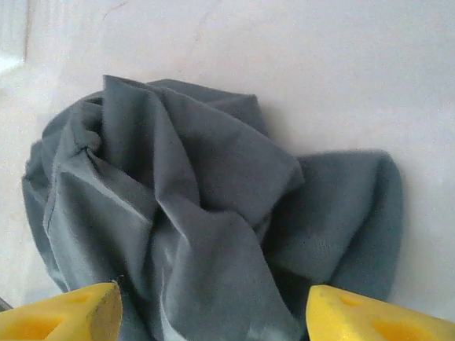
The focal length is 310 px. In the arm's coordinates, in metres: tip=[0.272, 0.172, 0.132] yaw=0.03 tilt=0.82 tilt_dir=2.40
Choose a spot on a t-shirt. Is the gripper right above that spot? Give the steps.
T-shirt: at (196, 213)
Spot straight below the gripper: (309, 262)
Gap right in the image ≈ -0.031 m
Gap up in the image ≈ 0.025 m
Image right, in the arm's axes = (cos(yaw), sin(yaw)) = (cos(0.03), sin(0.03)) = (1.000, 0.030)
Image up, in the arm's axes = (-sin(yaw), cos(yaw)) = (-0.030, 1.000)
Move = gap right × image right + gap up × image up = -0.031 × (1.000, 0.030) + 0.025 × (-0.030, 1.000) = (-0.032, 0.024) m
Target = tip + move = (0.272, 0.172) + (-0.032, 0.024) = (0.240, 0.196) m
Distance to move = √((-0.032)² + 0.024²) = 0.040 m
Lined up (within 0.02 m)? 0.040 ≥ 0.02, so no
